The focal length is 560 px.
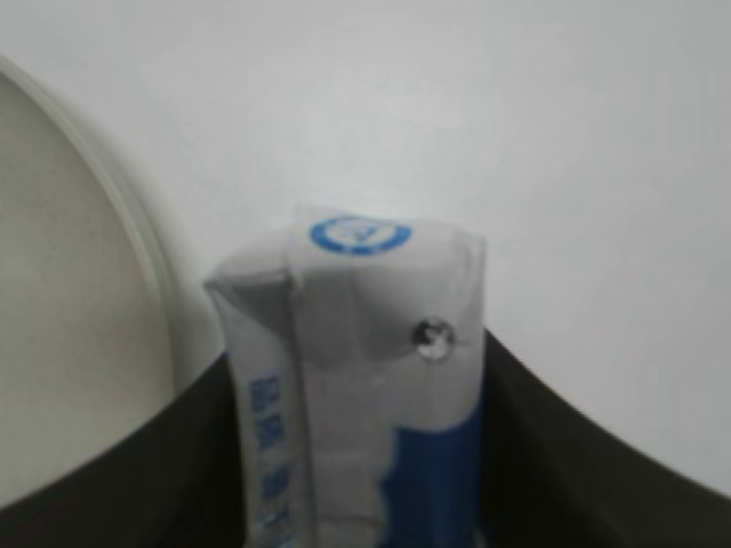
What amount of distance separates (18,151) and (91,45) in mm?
41

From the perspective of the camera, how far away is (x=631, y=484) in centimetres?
6.6

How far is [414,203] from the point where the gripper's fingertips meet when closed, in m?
0.079

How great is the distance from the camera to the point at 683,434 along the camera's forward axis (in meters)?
0.192

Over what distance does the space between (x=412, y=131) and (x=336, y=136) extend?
2.5 centimetres

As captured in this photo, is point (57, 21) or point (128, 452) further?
point (57, 21)

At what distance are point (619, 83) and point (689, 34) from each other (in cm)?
2.6

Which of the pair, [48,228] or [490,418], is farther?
[48,228]

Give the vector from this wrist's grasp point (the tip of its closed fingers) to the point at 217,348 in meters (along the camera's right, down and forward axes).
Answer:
(-0.050, 0.007, 0.070)

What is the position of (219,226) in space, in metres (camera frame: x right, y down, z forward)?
(-0.049, -0.009, 0.187)

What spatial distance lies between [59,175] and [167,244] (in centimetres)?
3.9

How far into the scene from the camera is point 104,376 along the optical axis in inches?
7.19

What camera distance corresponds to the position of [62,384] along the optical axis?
183 millimetres

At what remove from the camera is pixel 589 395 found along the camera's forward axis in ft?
0.632

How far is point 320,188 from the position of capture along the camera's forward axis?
0.186 m

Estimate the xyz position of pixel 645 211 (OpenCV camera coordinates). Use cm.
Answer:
(9.2, -1.4, 18.6)

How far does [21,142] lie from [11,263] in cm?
3.9

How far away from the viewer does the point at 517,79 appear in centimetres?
18.2

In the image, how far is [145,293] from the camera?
18.1cm

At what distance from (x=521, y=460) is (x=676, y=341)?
138 mm

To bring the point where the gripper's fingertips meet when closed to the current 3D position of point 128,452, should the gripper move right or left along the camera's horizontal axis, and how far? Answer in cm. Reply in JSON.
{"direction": "left", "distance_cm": 3.0}

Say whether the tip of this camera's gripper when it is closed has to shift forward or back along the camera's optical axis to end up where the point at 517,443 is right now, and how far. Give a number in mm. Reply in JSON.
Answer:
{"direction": "back", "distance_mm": 41}

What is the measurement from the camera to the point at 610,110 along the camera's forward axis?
183 mm

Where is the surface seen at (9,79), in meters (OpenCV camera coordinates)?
(-0.111, -0.054, 0.175)

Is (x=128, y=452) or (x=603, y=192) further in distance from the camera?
(x=603, y=192)
